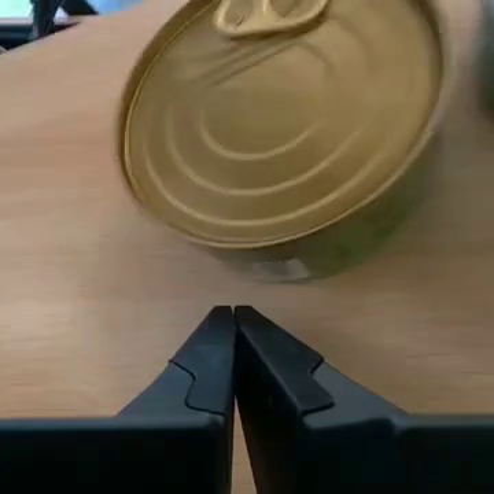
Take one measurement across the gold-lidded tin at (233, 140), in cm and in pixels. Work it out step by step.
True span: about 7.8 cm
Edges: (120, 140), (428, 140)
Span in pixels = 428 - 120 = 308 px
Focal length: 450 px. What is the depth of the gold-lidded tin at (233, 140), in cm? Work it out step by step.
Distance = focal length * true span / span in pixels = 450 * 7.8 / 308 = 11.4 cm
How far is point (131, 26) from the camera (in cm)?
18.9
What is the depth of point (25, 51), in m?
0.223
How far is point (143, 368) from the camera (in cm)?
13.5
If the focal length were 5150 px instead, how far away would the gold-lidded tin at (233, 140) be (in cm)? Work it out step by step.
Distance = focal length * true span / span in pixels = 5150 * 7.8 / 308 = 130.4 cm
